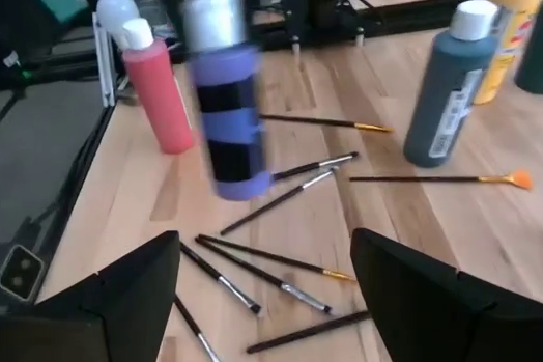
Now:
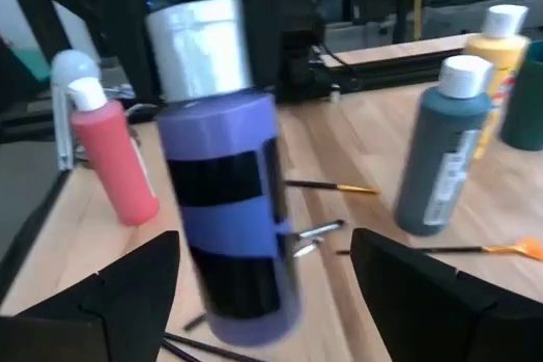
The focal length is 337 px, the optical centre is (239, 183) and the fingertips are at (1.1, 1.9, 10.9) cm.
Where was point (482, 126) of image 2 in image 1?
[488, 67]
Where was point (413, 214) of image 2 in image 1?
[420, 148]
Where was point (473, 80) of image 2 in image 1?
[482, 23]
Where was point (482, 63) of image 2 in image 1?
[491, 7]
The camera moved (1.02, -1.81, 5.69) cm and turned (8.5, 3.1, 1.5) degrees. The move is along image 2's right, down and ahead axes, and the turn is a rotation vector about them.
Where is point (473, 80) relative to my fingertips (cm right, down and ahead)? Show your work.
In image 1: (482, 23)
Lens distortion: small
With the camera's turn undone = (482, 23) rotated by (-8.5, -3.1, -1.5) degrees = (440, 80)
Shift in x = 440 − 473 = -33 px
Pixels from centre = 440 − 239 = 201 px
Depth = (focal length × move right − pixels from centre × move ahead) / shift = (337 × 1.02 − 201 × 5.69) / (-33) = (343.74 − 1143.69) / (-33) = -799.95 / (-33) = 24.2 cm
Right of the camera ≈ 17.0 cm
Down from the camera ≈ -7.4 cm
Offset = (right, down, depth) − fingertips = (17.0, -7.4, 24.2) − (1.1, 1.9, 10.9) = (15.9, -9.3, 13.3) cm
If I closed now, would that point be between the fingertips? no
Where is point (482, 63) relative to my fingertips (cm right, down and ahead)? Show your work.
In image 1: (491, 7)
Lens distortion: small
With the camera's turn undone = (491, 7) rotated by (-8.5, -3.1, -1.5) degrees = (446, 66)
Shift in x = 446 − 482 = -36 px
Pixels from centre = 446 − 239 = 207 px
Depth = (focal length × move right − pixels from centre × move ahead) / shift = (337 × 1.02 − 207 × 5.69) / (-36) = (343.74 − 1177.83) / (-36) = -834.09 / (-36) = 23.2 cm
Right of the camera ≈ 16.9 cm
Down from the camera ≈ -8.3 cm
Offset = (right, down, depth) − fingertips = (16.9, -8.3, 23.2) − (1.1, 1.9, 10.9) = (15.8, -10.2, 12.3) cm
If I closed now, would that point be between the fingertips? no
